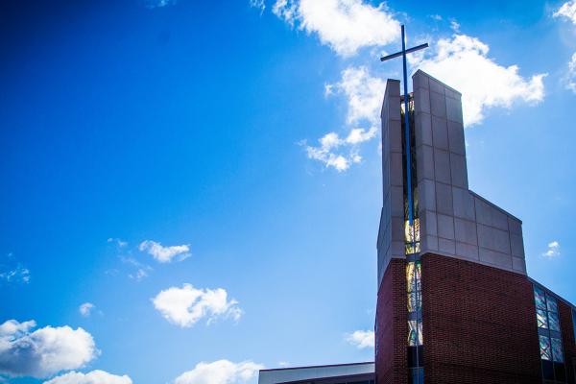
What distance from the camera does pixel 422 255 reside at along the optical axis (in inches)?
904

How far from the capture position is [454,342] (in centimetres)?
2148

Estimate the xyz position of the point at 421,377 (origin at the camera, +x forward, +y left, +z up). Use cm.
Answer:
(2122, -511, -709)

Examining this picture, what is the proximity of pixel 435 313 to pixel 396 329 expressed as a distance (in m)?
1.75

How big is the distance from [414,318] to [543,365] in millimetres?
5799

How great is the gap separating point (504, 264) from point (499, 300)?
68.2 inches

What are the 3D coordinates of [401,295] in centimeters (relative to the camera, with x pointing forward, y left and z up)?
(2305, -472, -428)

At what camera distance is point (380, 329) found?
2627 cm

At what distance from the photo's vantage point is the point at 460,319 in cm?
2198

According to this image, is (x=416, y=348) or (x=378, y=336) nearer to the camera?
(x=416, y=348)

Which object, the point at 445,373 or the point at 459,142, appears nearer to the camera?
the point at 445,373

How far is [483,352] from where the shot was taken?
2173cm

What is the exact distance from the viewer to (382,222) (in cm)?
2716

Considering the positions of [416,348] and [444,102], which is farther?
[444,102]

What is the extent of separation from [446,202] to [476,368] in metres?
6.91

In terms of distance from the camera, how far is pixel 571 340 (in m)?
24.3

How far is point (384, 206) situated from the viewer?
87.2ft

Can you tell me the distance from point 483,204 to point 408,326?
669 centimetres

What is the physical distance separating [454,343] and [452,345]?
0.41 feet

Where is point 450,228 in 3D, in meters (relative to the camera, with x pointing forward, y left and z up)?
(23.69, -6.93, -1.53)

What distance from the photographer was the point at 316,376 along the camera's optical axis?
4481cm
